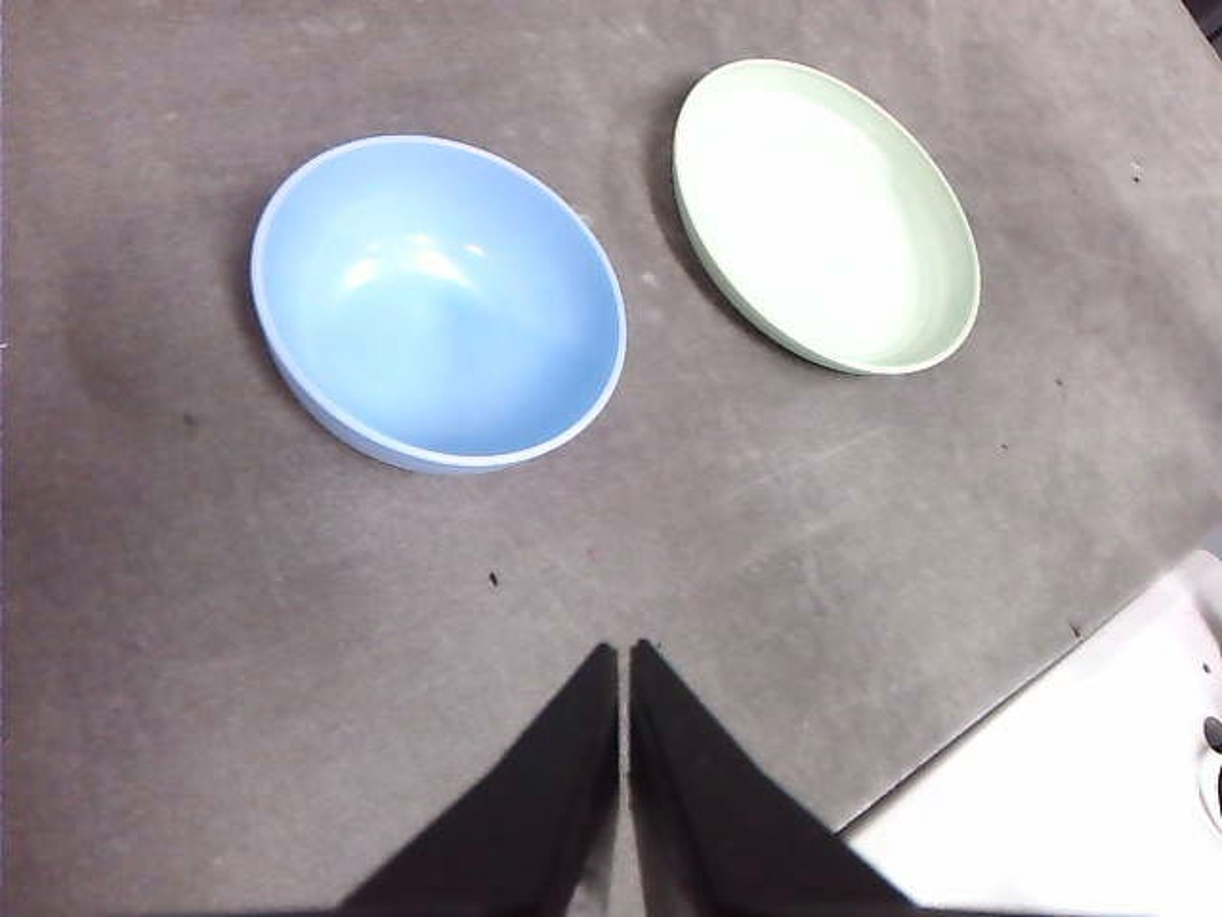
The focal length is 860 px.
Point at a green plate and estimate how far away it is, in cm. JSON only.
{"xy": [829, 228], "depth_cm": 50.2}
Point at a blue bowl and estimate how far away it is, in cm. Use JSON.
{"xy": [440, 304], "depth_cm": 36.1}
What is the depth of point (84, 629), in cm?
27.4
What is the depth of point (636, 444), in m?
0.392
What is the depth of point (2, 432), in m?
0.285
